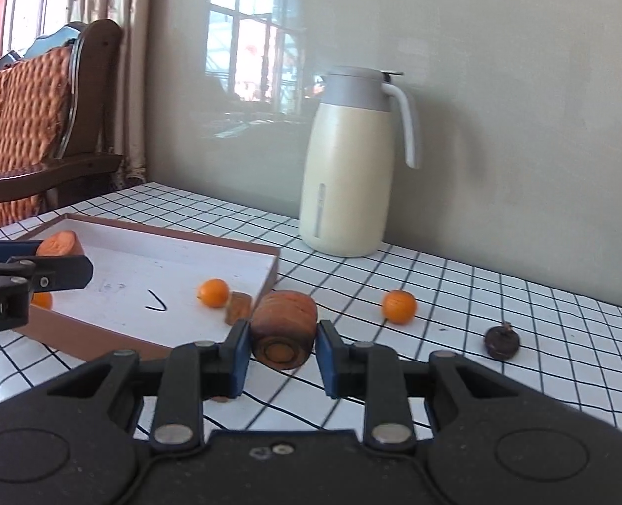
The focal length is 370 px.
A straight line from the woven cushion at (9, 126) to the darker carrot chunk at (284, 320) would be 1136 millimeters long.
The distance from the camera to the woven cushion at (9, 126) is 764 millimeters.
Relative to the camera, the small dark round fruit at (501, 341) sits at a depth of 346 millimeters.
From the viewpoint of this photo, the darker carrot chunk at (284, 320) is 135 millimeters away.
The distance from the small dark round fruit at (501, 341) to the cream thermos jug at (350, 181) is 288 millimeters.
